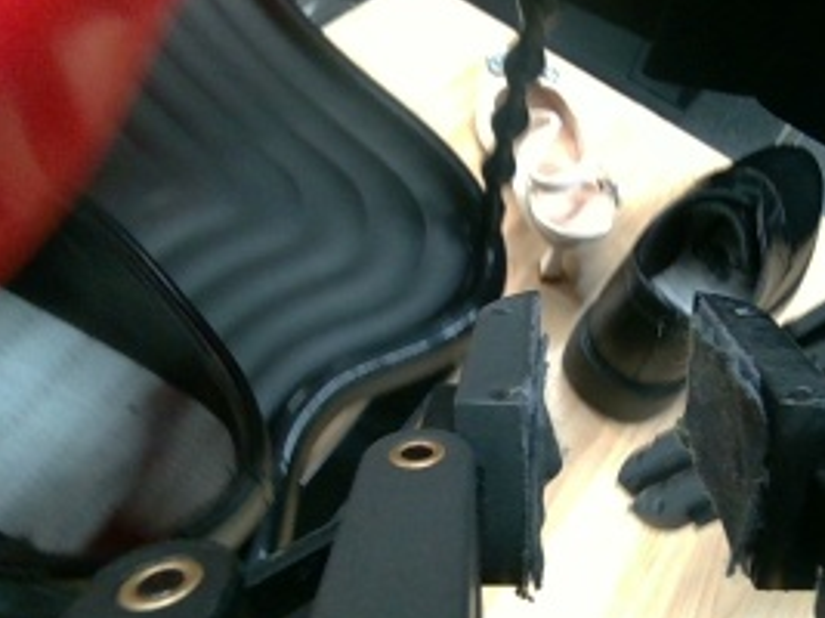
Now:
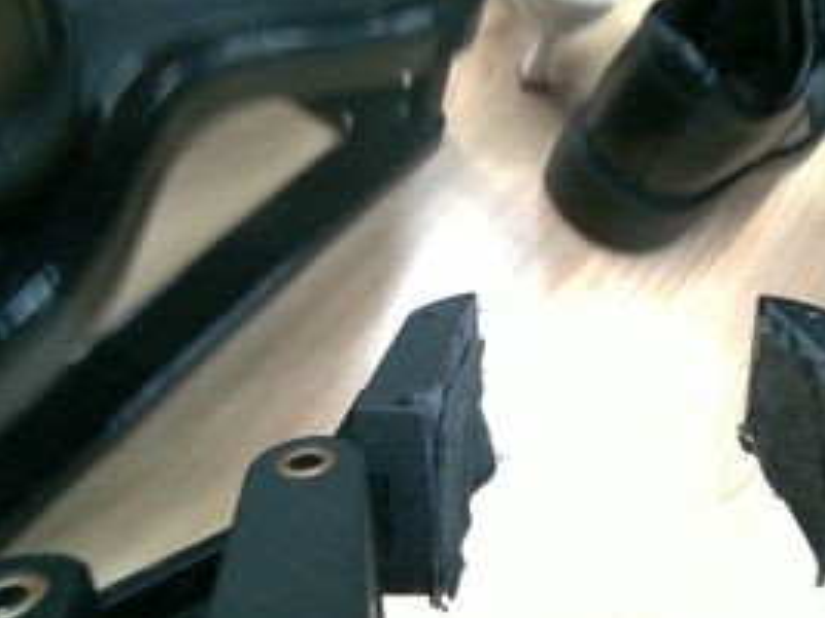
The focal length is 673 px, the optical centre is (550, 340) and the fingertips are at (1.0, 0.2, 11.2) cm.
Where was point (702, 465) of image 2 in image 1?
[695, 601]
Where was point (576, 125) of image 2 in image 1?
[583, 328]
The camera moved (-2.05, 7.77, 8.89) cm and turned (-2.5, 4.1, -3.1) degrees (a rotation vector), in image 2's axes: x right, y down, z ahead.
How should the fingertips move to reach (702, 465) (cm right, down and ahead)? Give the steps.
Match in image 1: (695, 601)
Lens distortion: small
Without the rotation = (695, 601) rotated by (2.5, -4.1, 3.1) degrees = (630, 571)
Parallax in y = 571 - 465 = 106 px
Pixels from centre = 571 - 340 = 231 px
Depth = (focal length × move down - pixels from centre × move ahead) / parallax = (673 × 7.77 - 231 × 8.89) / 106 = (5229.21 - 2053.59) / 106 = 3175.62 / 106 = 30.0 cm
Right of the camera = (x - centre x) × depth / focal length = (702 - 550) × 30.0 / 673 = 6.8 cm
Down from the camera = (y - centre y) × depth / focal length = (465 - 340) × 30.0 / 673 = 5.6 cm
From the fingertips = (right, down, depth) - fingertips = (6.8, 5.6, 30.0) - (1.0, 0.2, 11.2) = (5.8, 5.4, 18.8) cm
Between the fingers? no
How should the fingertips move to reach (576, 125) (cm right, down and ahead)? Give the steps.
Match in image 1: (583, 328)
Lens distortion: small
Without the rotation = (583, 328) rotated by (2.5, -4.1, 3.1) degrees = (536, 299)
Parallax in y = 299 - 125 = 174 px
Pixels from centre = 299 - 340 = -41 px
Depth = (focal length × move down - pixels from centre × move ahead) / parallax = (673 × 7.77 - (-41) × 8.89) / 174 = (5229.21 - (-364.49)) / 174 = 5593.7 / 174 = 32.1 cm
Right of the camera = (x - centre x) × depth / focal length = (576 - 550) × 32.1 / 673 = 1.2 cm
Down from the camera = (y - centre y) × depth / focal length = (125 - 340) × 32.1 / 673 = -10.3 cm
From the fingertips = (right, down, depth) - fingertips = (1.2, -10.3, 32.1) - (1.0, 0.2, 11.2) = (0.2, -10.5, 20.9) cm
Between the fingers? no
